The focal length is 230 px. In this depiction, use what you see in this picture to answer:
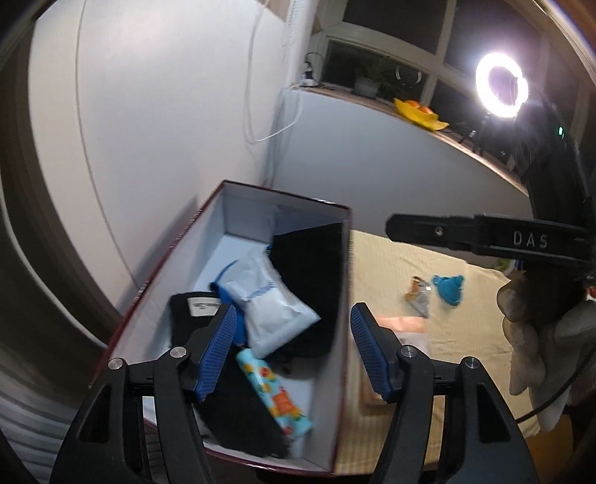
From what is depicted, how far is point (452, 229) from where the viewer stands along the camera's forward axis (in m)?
0.105

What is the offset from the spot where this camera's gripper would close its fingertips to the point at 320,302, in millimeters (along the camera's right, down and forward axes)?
(27, 21, 102)

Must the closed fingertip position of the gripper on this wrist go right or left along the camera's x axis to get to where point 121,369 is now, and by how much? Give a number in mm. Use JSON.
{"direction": "left", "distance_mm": 62}

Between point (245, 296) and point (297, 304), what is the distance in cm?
6.3

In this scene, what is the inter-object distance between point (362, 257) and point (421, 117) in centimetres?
54.1

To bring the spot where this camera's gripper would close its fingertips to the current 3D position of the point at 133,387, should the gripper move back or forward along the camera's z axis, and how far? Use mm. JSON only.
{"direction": "back", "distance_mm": 74}

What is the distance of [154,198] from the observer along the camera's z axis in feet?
0.665

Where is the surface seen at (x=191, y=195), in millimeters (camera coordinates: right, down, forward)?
(-141, -72, 285)

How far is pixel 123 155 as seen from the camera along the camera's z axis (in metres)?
0.137

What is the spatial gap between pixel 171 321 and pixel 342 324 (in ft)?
0.560

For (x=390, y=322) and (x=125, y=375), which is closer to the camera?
(x=125, y=375)

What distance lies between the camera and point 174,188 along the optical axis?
0.772ft

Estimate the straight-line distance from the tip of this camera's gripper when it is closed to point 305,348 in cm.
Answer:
10.6

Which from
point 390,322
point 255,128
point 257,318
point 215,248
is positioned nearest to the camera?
point 257,318

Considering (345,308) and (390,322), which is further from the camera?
(390,322)

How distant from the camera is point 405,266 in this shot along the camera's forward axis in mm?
390

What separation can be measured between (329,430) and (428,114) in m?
0.780

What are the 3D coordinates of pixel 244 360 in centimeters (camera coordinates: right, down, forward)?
(-4.8, 10.9, 20.0)

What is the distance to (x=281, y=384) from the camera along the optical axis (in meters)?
0.219

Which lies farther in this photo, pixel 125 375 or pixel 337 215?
pixel 337 215

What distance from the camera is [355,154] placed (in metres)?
0.665

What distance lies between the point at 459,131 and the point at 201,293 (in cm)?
100.5

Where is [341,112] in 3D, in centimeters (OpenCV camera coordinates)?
(13.8, -40.1, 58.6)

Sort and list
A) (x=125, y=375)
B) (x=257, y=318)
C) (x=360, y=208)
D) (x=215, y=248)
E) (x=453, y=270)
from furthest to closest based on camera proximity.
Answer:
(x=360, y=208)
(x=453, y=270)
(x=215, y=248)
(x=257, y=318)
(x=125, y=375)

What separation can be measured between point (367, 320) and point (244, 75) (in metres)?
0.399

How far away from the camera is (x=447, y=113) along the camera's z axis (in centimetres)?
101.2

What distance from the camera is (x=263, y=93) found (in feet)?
1.371
